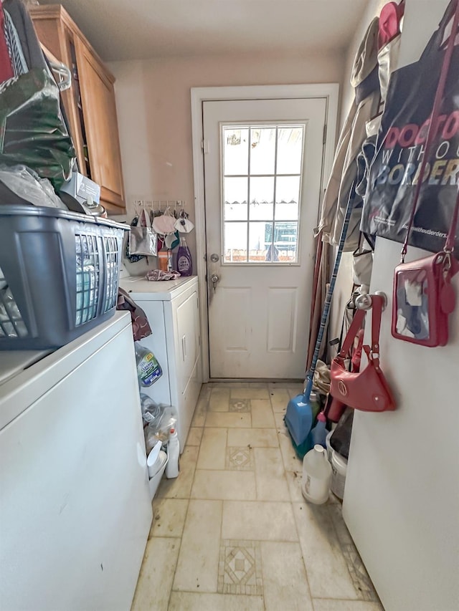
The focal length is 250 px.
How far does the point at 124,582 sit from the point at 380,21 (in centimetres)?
204

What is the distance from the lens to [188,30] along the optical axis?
151cm

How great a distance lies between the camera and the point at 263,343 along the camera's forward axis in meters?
2.15

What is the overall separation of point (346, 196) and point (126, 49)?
174 cm

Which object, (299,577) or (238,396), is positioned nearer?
(299,577)

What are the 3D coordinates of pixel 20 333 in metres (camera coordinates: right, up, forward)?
(-0.44, -0.06, 0.53)

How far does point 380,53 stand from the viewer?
87cm

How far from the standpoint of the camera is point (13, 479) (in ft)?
1.25

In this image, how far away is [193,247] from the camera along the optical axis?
1998 millimetres

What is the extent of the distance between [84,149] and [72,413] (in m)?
1.51

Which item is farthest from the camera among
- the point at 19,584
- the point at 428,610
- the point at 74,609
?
the point at 428,610

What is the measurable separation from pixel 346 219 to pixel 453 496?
1.00 meters

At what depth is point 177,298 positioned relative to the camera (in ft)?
4.44

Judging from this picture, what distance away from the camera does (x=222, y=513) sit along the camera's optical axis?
1145 mm

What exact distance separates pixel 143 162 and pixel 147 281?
0.93 metres

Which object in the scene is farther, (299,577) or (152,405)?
(152,405)

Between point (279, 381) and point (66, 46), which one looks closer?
point (66, 46)

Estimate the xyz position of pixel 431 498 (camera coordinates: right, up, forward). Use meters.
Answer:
(0.49, -0.47, 0.62)

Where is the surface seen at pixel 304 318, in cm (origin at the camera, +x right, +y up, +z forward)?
(61, -11, 208)

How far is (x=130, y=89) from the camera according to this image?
1783 millimetres

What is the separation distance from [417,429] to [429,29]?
1.01 meters

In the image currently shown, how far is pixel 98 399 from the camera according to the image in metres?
0.64

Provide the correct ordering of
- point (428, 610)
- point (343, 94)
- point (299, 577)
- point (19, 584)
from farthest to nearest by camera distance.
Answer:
1. point (343, 94)
2. point (299, 577)
3. point (428, 610)
4. point (19, 584)
